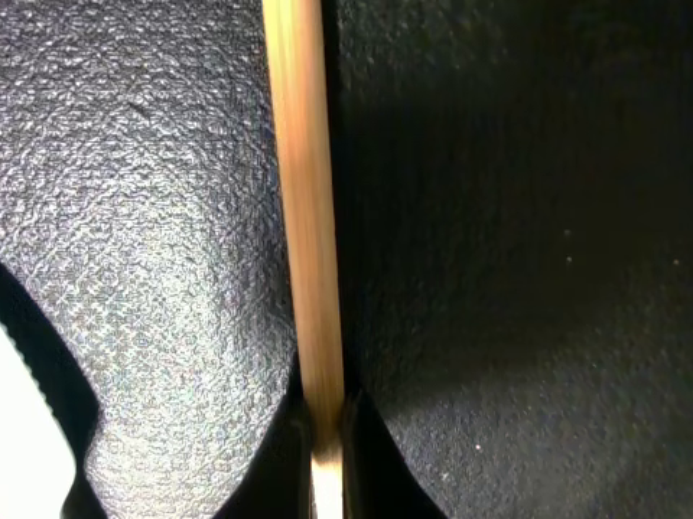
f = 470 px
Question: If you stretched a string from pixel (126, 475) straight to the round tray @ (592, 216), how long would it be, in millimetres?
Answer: The round tray @ (592, 216) lies at a distance from pixel (126, 475) of about 112 mm.

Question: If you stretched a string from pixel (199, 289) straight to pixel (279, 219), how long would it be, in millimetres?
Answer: Pixel (279, 219) lies at a distance from pixel (199, 289) of about 21 mm.

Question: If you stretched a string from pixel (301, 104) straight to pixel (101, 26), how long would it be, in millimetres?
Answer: Pixel (101, 26) lies at a distance from pixel (301, 104) of about 32 mm.

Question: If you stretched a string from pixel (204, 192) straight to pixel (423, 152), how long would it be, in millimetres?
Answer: Pixel (423, 152) lies at a distance from pixel (204, 192) of about 38 mm.

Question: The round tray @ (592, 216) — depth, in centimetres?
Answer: The round tray @ (592, 216) is at a depth of 8.3 cm.

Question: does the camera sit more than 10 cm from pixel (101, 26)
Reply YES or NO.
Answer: NO

